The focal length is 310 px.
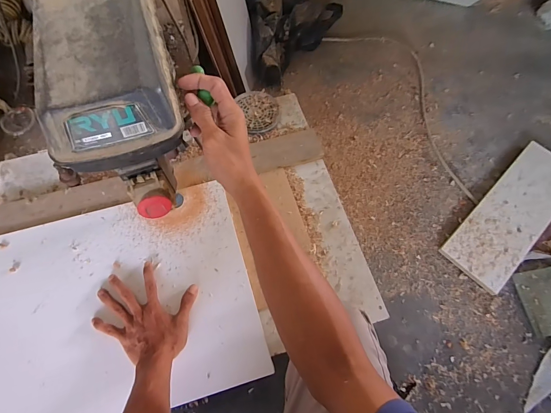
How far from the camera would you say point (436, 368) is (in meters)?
0.758

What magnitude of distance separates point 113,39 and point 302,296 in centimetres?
34.7

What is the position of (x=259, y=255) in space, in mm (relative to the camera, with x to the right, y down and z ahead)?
(-20, 61, 380)

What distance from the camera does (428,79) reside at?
1106 mm

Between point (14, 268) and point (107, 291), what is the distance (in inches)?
7.62

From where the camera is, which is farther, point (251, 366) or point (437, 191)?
point (437, 191)

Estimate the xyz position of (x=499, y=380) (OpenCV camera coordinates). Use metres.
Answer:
(0.524, 0.408, 0.748)

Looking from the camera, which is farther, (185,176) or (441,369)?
(441,369)

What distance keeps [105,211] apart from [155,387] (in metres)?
0.360

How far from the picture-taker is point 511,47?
1193mm

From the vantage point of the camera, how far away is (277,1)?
95.9cm

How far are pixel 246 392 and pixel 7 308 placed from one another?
517mm

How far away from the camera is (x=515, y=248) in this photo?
850 millimetres

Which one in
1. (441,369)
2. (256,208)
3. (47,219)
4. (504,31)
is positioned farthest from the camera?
(504,31)

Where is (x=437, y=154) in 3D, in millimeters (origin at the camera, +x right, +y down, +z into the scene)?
(495, -156, 990)

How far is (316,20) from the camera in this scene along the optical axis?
1.029 metres

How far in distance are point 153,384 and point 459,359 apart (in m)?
0.708

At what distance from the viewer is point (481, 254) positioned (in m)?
0.842

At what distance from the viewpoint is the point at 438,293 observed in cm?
82.6

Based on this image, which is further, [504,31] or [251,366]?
[504,31]

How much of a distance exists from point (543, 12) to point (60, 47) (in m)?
1.589

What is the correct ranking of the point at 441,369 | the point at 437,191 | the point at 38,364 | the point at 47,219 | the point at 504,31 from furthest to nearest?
the point at 504,31, the point at 437,191, the point at 441,369, the point at 47,219, the point at 38,364

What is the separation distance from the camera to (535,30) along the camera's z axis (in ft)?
4.030
